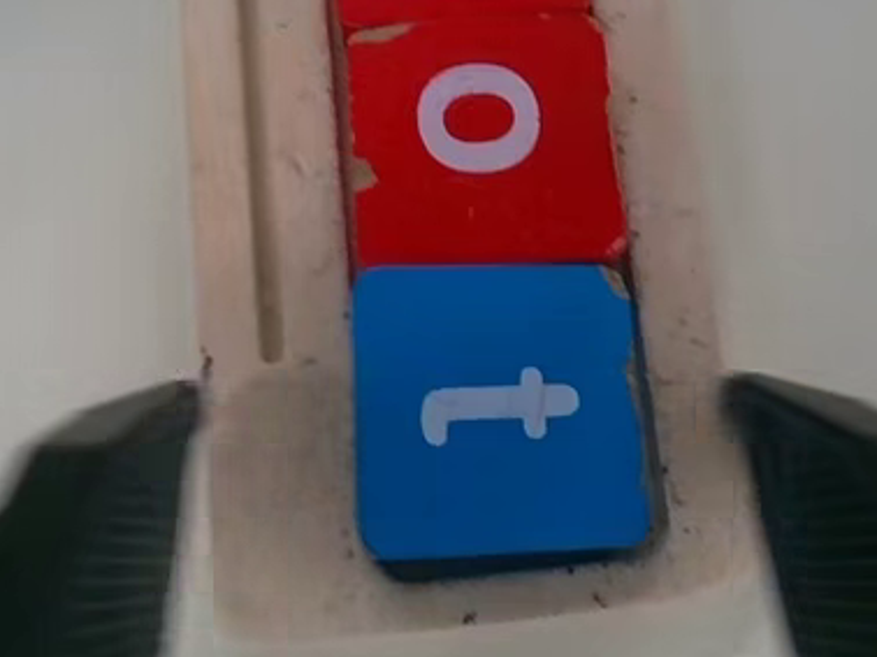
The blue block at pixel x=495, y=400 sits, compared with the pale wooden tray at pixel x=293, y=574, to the right in the photo.
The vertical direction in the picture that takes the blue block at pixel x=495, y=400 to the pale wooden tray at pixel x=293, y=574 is down.
